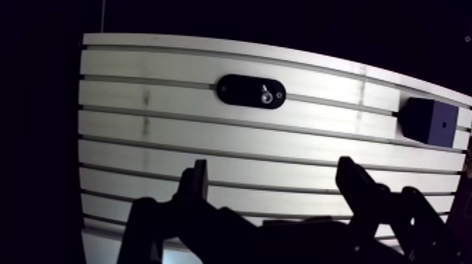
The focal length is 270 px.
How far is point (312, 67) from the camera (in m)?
0.40
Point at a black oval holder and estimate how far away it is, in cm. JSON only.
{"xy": [246, 90], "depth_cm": 39.0}
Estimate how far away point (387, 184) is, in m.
0.43
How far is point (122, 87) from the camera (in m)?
0.40
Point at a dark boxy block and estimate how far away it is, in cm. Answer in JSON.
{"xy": [426, 116], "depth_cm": 35.5}
